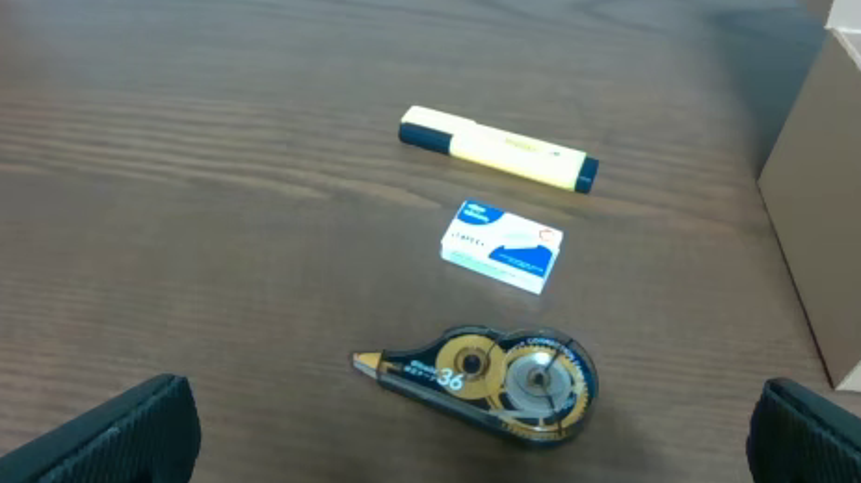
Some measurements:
Q1. The yellow highlighter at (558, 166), left of the hand or right of it? Reply in plain English.
A1. My answer: right.

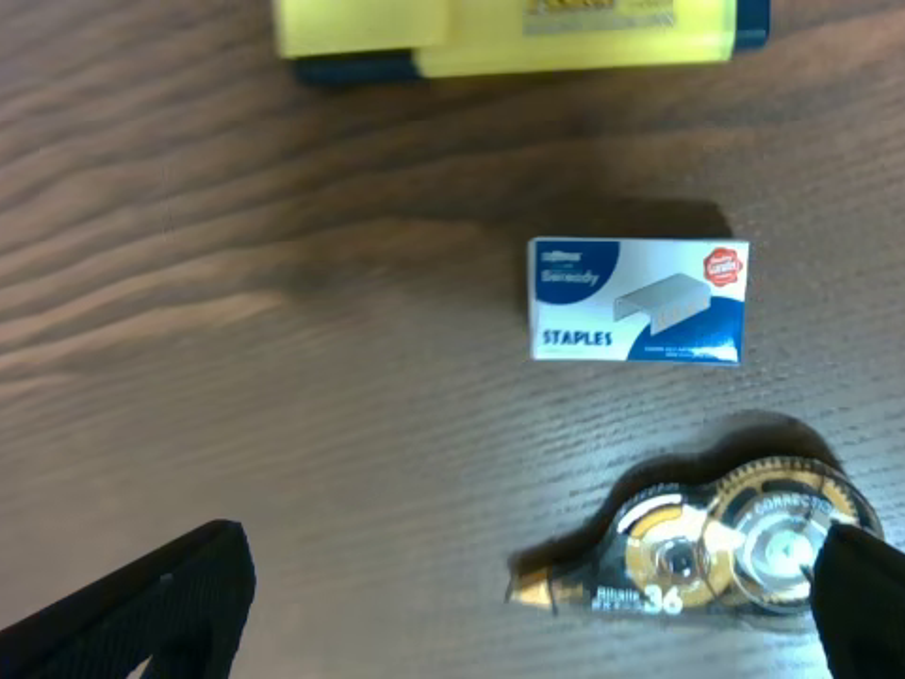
Q2. The yellow highlighter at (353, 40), left of the hand or right of it? Reply in plain English.
A2. My answer: left.

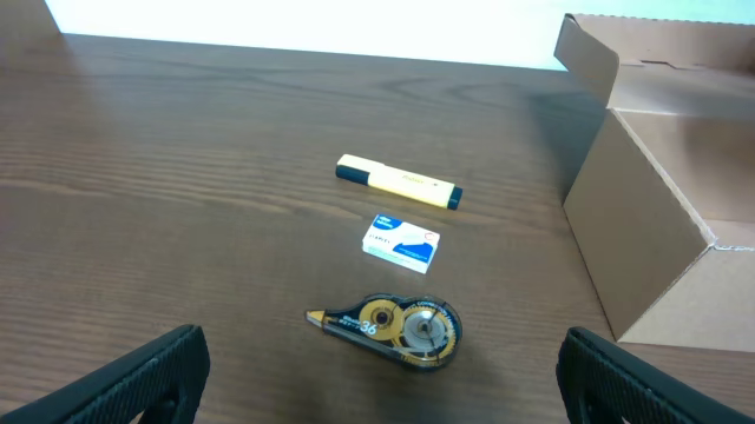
Q3. The yellow highlighter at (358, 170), left of the hand or right of it? Reply in plain English.
A3. My answer: left.

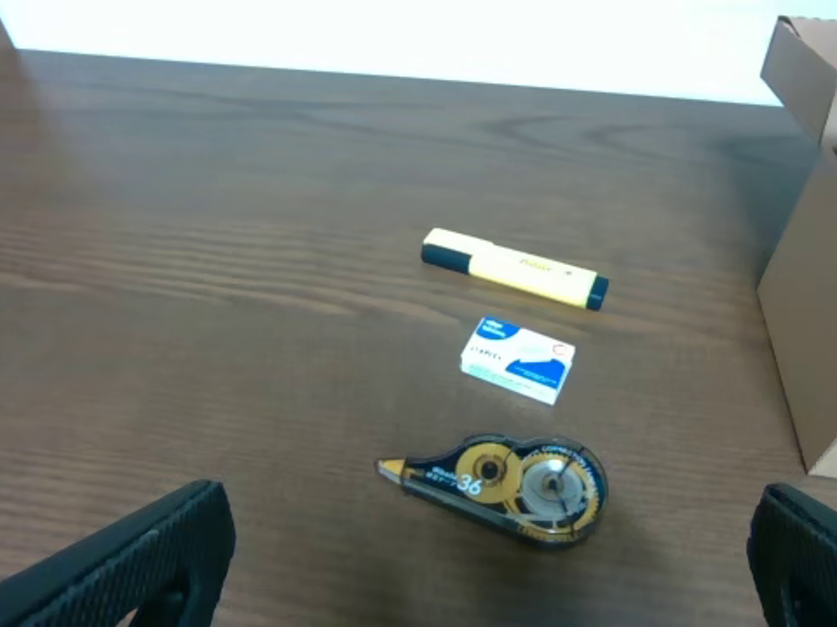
Q4. The yellow highlighter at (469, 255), left of the hand or right of it? Reply in plain English.
A4. My answer: left.

